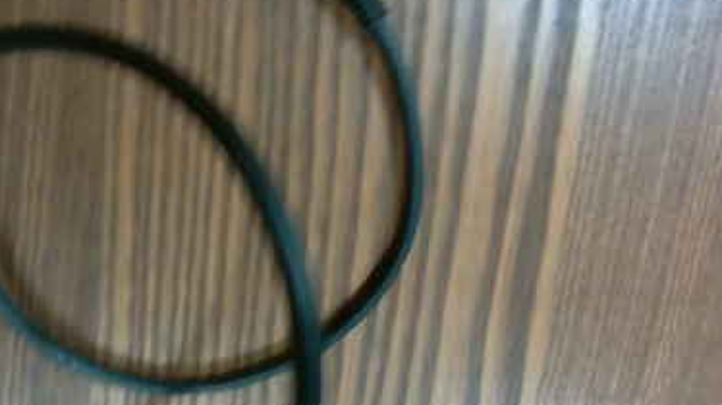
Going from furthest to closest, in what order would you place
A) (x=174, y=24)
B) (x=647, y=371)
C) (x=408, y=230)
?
1. (x=647, y=371)
2. (x=408, y=230)
3. (x=174, y=24)

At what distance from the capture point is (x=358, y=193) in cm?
20.0

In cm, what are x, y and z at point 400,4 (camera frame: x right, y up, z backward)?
(1.1, 6.0, -19.3)

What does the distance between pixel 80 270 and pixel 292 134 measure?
3.05 inches

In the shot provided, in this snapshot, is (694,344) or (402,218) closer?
(402,218)

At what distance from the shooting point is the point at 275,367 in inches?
7.95

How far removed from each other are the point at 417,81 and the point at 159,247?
0.10 meters

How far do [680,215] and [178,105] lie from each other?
0.569 ft

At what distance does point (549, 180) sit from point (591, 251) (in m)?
0.03

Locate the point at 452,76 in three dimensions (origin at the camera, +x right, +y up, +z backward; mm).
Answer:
(28, 39, -201)

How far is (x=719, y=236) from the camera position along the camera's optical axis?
0.763ft

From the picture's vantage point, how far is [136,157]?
0.597 feet

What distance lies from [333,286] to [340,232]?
0.02m

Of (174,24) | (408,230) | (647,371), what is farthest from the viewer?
(647,371)

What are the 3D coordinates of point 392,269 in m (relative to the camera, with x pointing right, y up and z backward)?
(0.010, -0.022, -0.204)

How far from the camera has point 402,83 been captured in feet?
0.64

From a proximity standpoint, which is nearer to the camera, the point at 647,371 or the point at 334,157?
the point at 334,157

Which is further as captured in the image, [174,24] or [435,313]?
[435,313]

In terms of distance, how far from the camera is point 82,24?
17.3cm

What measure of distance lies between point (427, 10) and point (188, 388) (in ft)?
0.46

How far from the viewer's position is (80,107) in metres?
0.18

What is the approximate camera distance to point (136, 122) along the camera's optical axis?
0.592 feet

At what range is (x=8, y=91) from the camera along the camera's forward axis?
0.17m
